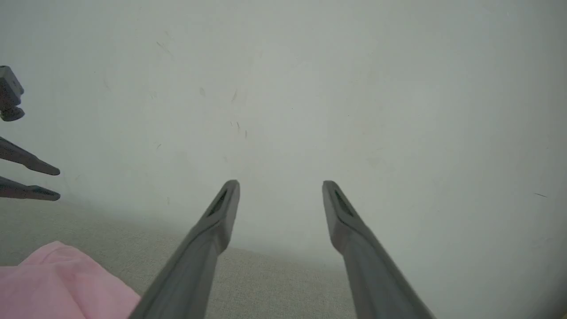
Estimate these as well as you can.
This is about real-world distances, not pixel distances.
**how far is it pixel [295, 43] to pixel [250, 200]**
328 mm

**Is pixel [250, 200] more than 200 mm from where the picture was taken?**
yes

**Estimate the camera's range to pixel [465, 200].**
436 mm

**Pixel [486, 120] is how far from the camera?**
390 mm

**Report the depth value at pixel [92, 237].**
332 mm

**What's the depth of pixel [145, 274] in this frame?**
292 mm

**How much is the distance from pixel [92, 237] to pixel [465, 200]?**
684 mm

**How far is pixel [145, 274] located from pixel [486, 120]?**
618 mm

